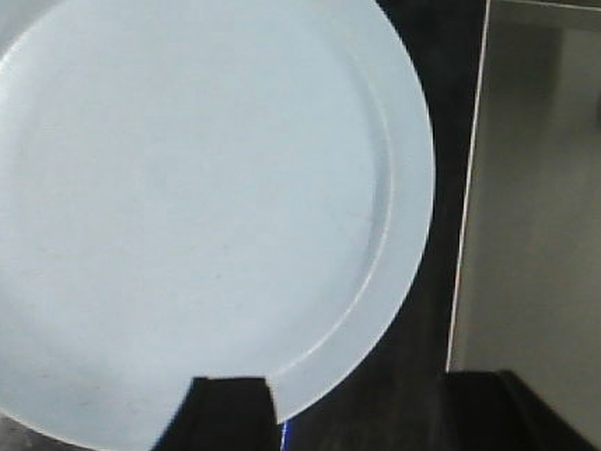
distance from camera to pixel (352,423)? -> 24.2cm
distance from camera to pixel (420,259)? -> 24.5cm
distance from camera to pixel (6,37)? -> 25.3cm
distance from camera to pixel (229,90)? -> 25.0cm
distance from camera to pixel (16,192)? -> 25.3cm
distance from camera to pixel (18,425)? -> 24.9cm
Checking: how far is pixel (461,177) from my camera right now? -> 24.7cm
